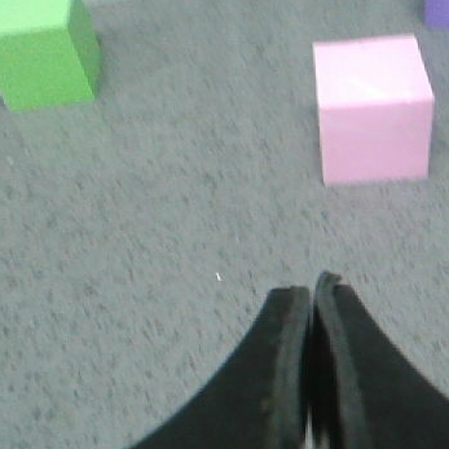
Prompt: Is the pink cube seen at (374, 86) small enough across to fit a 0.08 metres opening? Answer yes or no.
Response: yes

